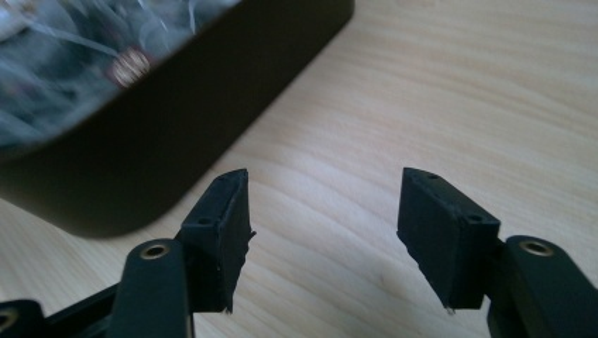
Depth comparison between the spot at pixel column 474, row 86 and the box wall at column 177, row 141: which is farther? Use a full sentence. Between the spot at pixel column 474, row 86 and the box wall at column 177, row 141, the one lying at greater depth is the spot at pixel column 474, row 86.
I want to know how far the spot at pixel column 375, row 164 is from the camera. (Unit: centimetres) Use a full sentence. Measured from the camera, the spot at pixel column 375, row 164 is 15.3 cm away.
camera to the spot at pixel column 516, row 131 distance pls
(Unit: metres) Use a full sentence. Relative to the camera, the spot at pixel column 516, row 131 sits at a depth of 0.151 m.
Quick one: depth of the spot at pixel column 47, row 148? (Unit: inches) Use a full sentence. The spot at pixel column 47, row 148 appears at a camera distance of 3.9 in.
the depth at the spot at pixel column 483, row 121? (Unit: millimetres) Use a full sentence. The depth of the spot at pixel column 483, row 121 is 158 mm.
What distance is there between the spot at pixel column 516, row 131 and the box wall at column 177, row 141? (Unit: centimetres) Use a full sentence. Between the spot at pixel column 516, row 131 and the box wall at column 177, row 141, the distance is 16.3 cm.
